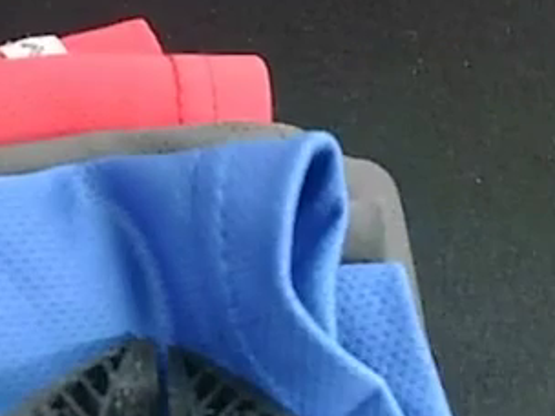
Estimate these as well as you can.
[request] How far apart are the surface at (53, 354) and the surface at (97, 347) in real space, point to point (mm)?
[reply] About 7 millimetres.
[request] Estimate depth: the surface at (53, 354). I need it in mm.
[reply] About 129 millimetres.
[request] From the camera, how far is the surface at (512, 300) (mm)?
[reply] About 224 millimetres.
